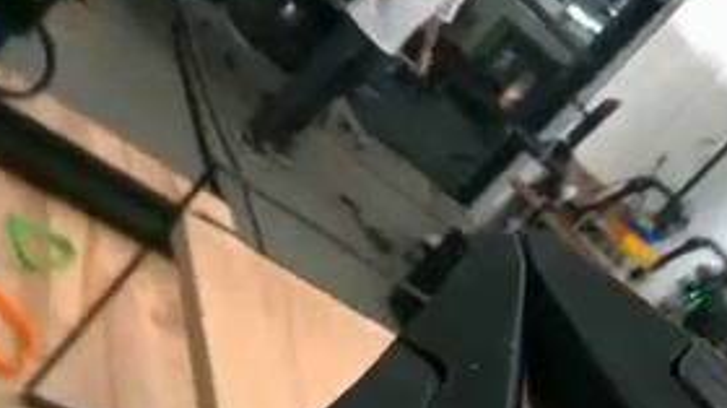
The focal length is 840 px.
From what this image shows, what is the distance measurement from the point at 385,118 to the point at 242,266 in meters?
3.845

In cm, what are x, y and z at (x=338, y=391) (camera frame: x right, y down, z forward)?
(-1.2, 9.9, 46.6)

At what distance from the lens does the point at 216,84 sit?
4051 millimetres

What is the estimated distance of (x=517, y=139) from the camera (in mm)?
4308

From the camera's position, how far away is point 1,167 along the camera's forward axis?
2.303ft

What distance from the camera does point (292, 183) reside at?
3863 mm

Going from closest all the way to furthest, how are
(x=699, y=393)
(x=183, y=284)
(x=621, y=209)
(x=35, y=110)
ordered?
(x=699, y=393) < (x=183, y=284) < (x=35, y=110) < (x=621, y=209)

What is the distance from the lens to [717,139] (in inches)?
159.60

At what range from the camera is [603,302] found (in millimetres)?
82

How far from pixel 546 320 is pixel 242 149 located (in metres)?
3.715

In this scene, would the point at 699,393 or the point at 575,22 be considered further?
the point at 575,22

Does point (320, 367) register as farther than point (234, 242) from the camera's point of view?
No

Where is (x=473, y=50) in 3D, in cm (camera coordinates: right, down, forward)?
(56.1, -77.4, 421.1)

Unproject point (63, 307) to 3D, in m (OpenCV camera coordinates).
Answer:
(-0.205, 0.070, 0.619)

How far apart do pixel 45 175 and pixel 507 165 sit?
3775 millimetres

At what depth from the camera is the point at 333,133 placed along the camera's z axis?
4272 mm

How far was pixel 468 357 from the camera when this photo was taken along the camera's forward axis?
0.072m

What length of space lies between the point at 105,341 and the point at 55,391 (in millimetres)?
80

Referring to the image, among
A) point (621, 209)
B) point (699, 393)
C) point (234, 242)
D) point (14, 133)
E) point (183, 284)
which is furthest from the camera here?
point (621, 209)

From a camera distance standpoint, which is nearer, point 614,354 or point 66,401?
point 614,354

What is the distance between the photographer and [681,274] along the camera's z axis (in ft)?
12.077

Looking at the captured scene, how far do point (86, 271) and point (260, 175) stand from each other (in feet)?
9.880

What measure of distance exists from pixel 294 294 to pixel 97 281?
22.2cm
